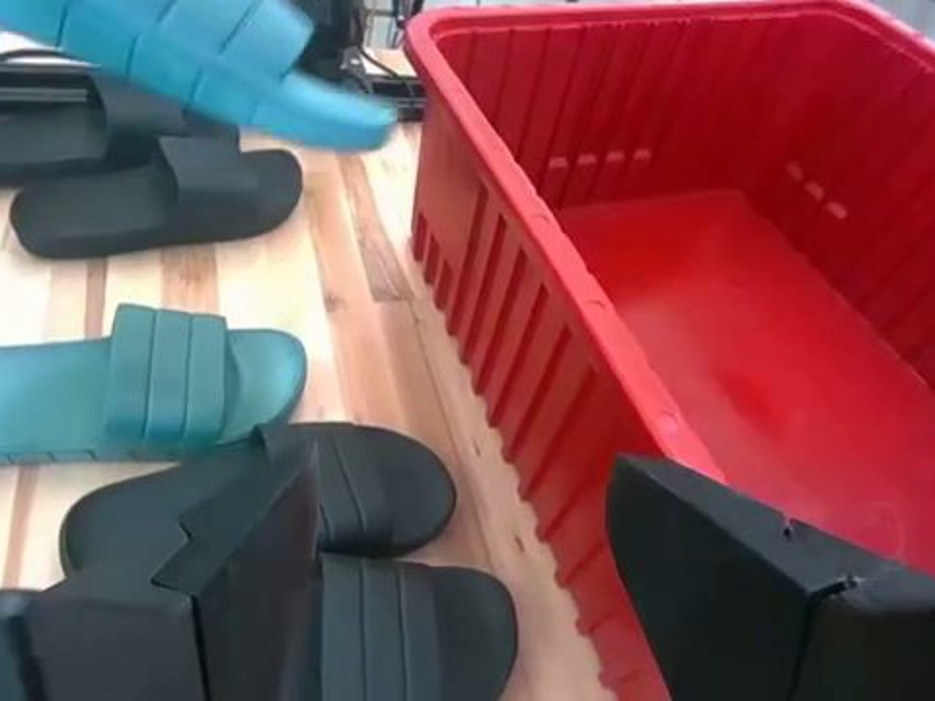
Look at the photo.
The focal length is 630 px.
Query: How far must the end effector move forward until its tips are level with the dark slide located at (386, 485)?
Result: 0.265 metres
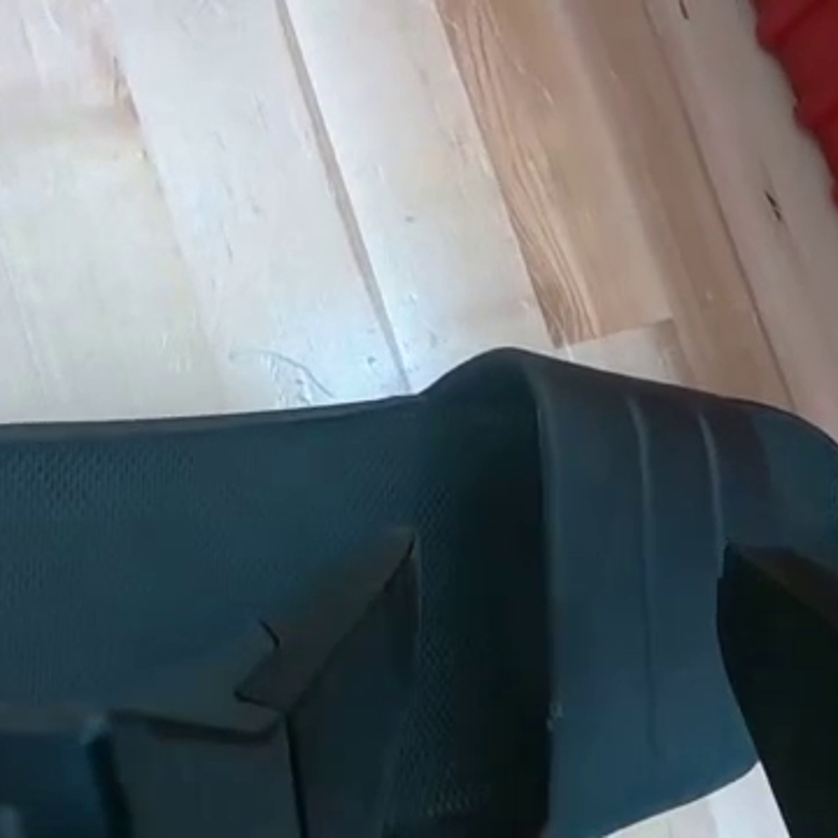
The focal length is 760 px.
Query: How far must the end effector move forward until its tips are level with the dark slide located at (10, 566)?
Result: 0.012 metres
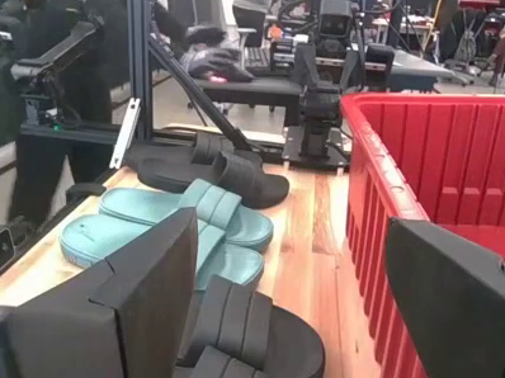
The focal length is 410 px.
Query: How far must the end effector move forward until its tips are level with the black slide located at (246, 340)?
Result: 0.180 metres
